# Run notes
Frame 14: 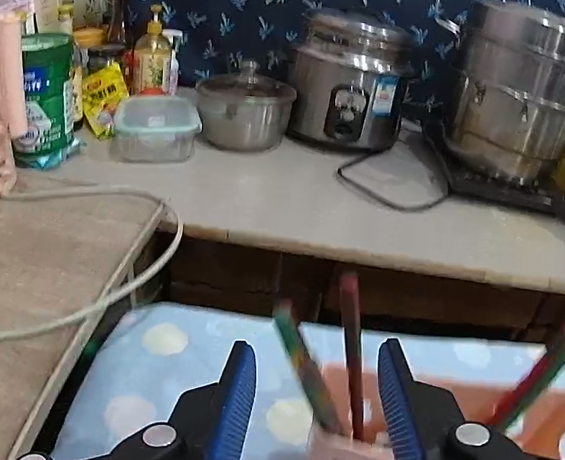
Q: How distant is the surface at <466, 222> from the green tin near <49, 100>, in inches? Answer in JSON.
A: {"answer_in": 27.6}
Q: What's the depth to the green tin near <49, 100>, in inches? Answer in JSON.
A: {"answer_in": 23.6}
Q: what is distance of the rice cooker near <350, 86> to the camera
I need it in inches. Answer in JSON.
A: {"answer_in": 29.9}
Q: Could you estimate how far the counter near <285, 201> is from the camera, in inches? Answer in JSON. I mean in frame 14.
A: {"answer_in": 25.9}
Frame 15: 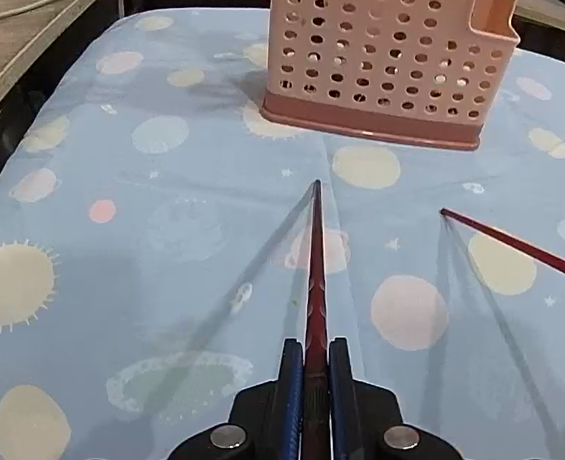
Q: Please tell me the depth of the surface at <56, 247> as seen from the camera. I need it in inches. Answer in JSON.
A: {"answer_in": 10.0}
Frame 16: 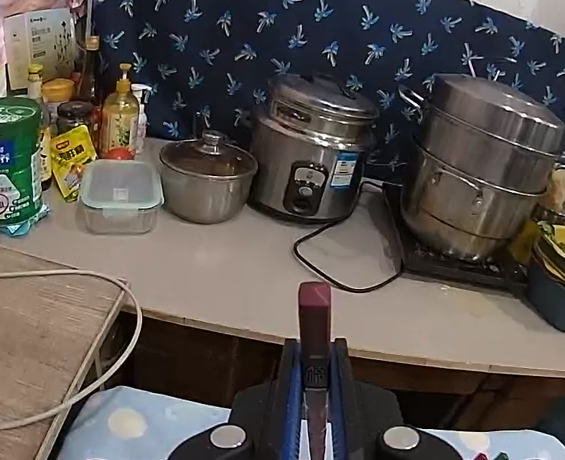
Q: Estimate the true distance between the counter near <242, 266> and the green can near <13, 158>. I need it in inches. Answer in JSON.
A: {"answer_in": 16.5}
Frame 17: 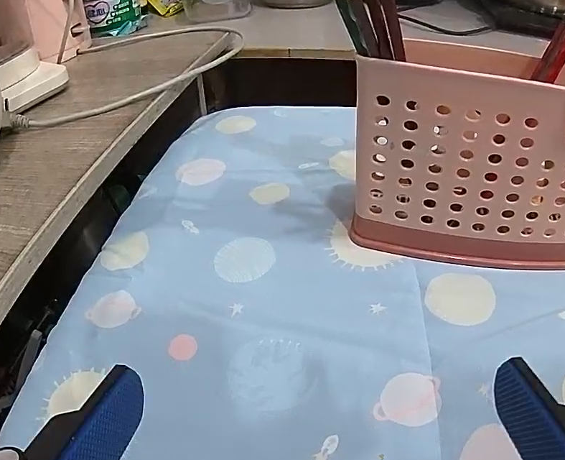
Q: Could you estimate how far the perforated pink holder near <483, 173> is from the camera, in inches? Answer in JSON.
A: {"answer_in": 10.3}
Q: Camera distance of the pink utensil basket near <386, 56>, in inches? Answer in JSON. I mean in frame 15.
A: {"answer_in": 11.4}
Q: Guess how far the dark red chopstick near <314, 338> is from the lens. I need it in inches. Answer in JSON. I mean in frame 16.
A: {"answer_in": 4.2}
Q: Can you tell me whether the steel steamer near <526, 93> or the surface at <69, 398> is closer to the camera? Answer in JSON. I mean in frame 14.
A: {"answer": "surface at <69, 398>"}
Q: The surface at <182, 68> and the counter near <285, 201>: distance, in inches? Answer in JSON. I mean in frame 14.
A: {"answer_in": 25.2}
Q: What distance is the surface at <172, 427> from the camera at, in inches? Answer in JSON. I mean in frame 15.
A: {"answer_in": 7.6}
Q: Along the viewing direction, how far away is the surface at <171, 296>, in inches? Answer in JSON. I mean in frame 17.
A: {"answer_in": 12.0}
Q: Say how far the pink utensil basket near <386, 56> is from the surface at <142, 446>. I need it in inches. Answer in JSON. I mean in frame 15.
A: {"answer_in": 11.2}
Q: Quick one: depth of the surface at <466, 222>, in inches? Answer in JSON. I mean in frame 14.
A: {"answer_in": 27.0}
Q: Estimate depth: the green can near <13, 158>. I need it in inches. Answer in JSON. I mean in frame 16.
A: {"answer_in": 23.4}
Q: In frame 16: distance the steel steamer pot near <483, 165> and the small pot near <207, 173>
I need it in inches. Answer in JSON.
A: {"answer_in": 19.1}
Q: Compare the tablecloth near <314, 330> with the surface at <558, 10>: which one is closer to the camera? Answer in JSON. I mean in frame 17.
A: {"answer": "tablecloth near <314, 330>"}
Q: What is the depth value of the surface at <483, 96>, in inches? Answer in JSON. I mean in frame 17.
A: {"answer_in": 9.0}
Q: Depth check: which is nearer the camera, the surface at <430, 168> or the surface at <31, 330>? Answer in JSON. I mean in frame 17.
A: {"answer": "surface at <430, 168>"}
